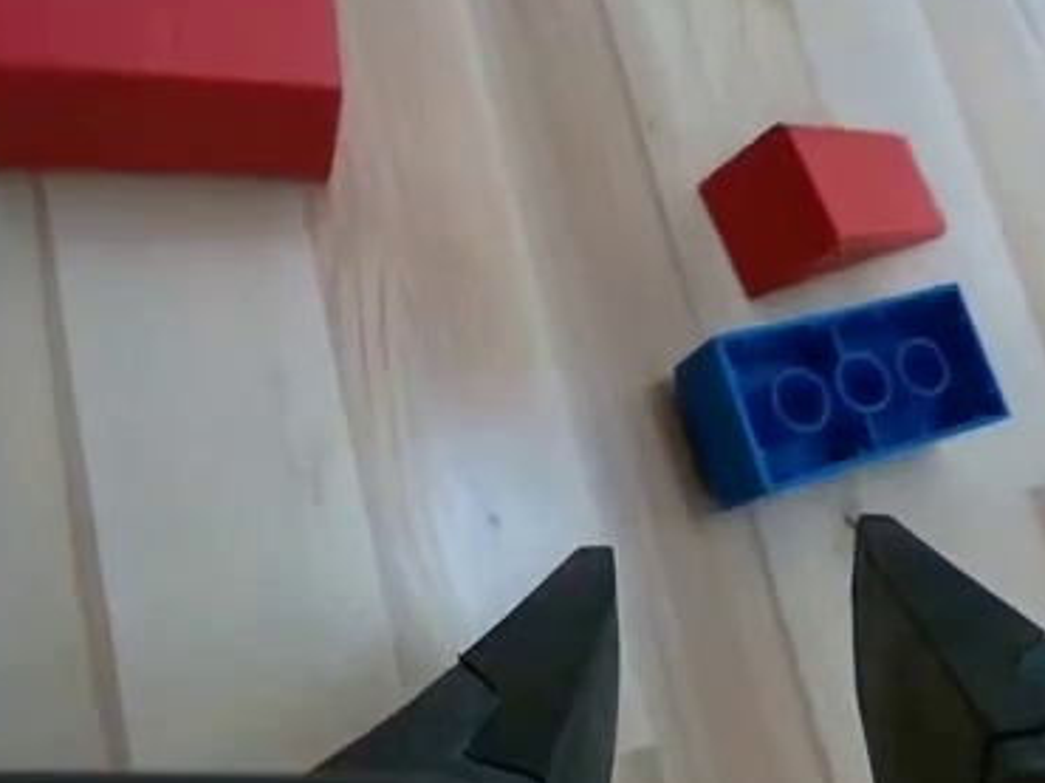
What's the straight distance from the studded blue plastic block seen at <843, 391> over to the small red block seen at <820, 202>?
approx. 41 mm

Distance of the small red block seen at <820, 202> from the lens?
approx. 191 mm

Compute the depth of the studded blue plastic block seen at <843, 391> in camera coordinates.
approx. 184 mm

Before the grasp: does the studded blue plastic block seen at <843, 391> fit within a 10 mm grip aperture?
nope

Looking at this picture, how long is the studded blue plastic block seen at <843, 391>?
approx. 67 mm

